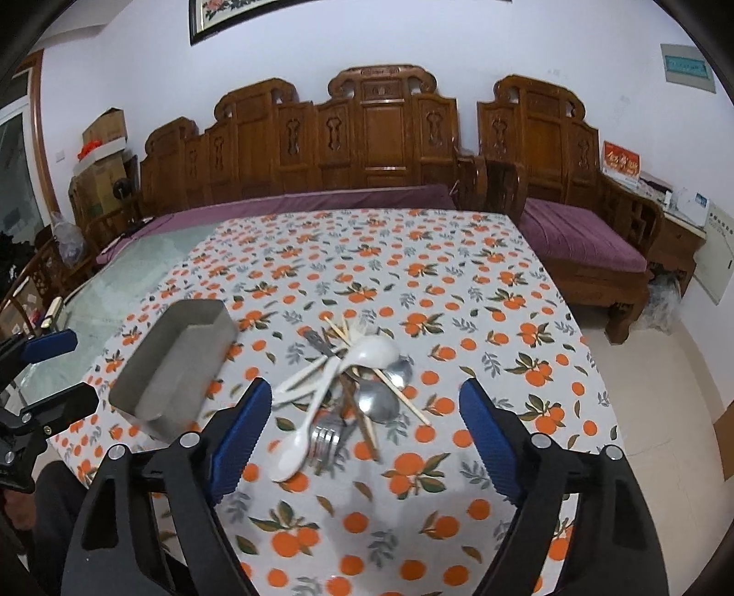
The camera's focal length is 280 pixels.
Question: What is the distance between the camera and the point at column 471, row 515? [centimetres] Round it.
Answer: 19

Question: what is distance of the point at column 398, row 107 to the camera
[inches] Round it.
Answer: 43

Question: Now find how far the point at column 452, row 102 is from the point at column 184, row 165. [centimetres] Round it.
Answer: 159

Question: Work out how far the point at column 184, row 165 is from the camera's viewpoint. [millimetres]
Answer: 1350

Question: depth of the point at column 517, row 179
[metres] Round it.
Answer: 0.68

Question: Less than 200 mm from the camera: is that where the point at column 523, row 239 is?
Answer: no

